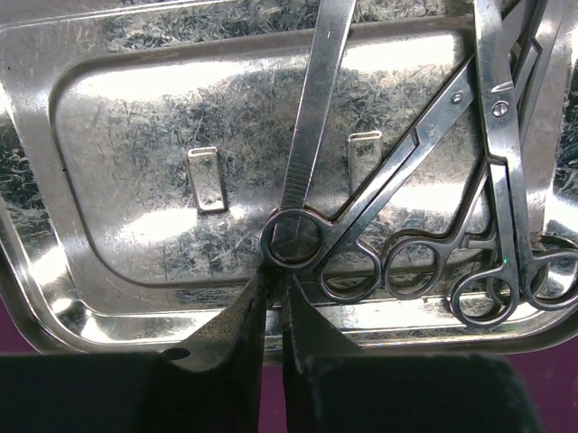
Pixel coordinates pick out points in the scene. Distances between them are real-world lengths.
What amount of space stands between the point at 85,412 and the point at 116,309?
0.468 ft

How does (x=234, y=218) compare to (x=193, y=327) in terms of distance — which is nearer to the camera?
(x=193, y=327)

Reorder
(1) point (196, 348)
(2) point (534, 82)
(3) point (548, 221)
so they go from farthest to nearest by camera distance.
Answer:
1. (3) point (548, 221)
2. (2) point (534, 82)
3. (1) point (196, 348)

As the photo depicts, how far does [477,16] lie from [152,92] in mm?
112

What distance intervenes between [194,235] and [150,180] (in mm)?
28

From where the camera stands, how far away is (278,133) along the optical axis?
5.14 inches

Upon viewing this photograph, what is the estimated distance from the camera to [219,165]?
0.136 metres

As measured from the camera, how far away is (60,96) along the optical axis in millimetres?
130

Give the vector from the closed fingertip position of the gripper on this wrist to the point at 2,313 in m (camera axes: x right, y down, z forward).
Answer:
(-0.129, 0.020, 0.015)

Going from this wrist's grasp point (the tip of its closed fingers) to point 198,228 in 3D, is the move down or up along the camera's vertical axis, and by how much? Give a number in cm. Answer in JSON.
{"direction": "up", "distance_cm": 2.1}

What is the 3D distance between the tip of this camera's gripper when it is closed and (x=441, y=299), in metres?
0.071

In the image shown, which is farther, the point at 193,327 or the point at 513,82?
the point at 513,82

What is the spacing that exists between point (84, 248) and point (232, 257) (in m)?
0.065

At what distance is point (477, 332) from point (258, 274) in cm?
9.9

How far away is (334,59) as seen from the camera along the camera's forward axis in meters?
0.120

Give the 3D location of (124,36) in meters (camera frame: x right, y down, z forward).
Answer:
(-0.060, -0.064, 0.122)

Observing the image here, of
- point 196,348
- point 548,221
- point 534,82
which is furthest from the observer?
point 548,221

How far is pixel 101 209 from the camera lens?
5.70 inches

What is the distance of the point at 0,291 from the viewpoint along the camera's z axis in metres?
0.152

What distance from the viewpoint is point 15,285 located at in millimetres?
153

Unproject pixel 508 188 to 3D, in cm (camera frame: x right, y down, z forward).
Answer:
(8.0, -1.1, 13.0)

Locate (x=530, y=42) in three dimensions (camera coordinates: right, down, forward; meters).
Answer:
(0.075, -0.056, 0.111)

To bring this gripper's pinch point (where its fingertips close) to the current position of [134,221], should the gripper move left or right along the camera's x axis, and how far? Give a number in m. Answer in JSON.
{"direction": "left", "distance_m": 0.058}

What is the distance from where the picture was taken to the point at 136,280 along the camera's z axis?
0.154 metres

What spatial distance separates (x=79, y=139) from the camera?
0.135 m
